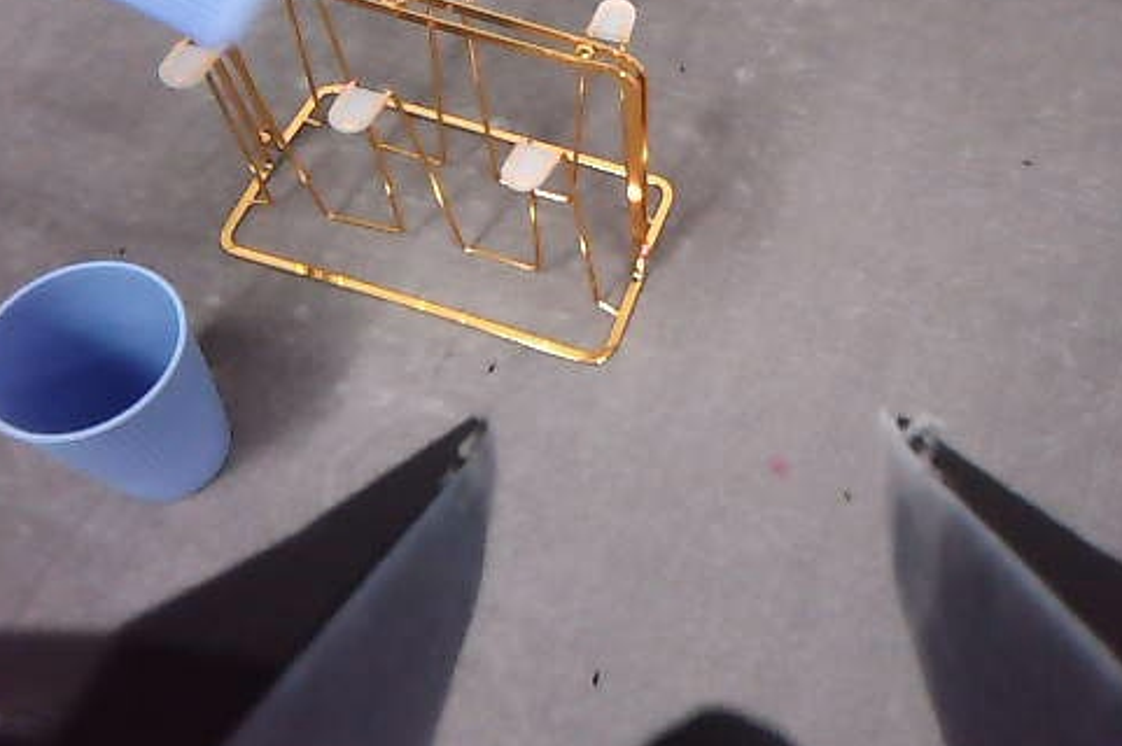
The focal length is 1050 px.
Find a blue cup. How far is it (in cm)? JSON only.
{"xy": [87, 367], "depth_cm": 48.4}
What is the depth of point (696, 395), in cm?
54.7
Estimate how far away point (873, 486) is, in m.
0.528
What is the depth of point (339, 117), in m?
0.468
